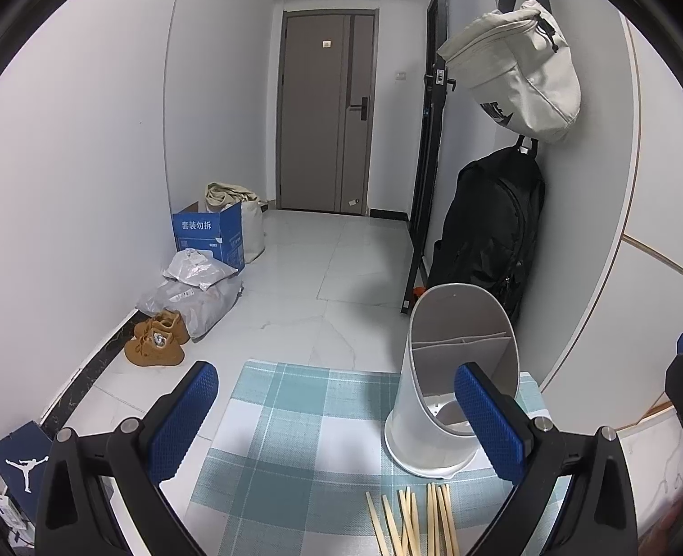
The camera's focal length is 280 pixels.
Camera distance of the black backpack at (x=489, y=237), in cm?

41.4 cm

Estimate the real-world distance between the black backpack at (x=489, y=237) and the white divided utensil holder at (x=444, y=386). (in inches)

11.3 in

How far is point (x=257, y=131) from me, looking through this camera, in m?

1.972 m

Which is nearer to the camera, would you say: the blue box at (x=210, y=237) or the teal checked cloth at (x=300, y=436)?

the teal checked cloth

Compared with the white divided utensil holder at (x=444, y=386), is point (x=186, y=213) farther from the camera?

yes

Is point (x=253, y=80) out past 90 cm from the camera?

yes

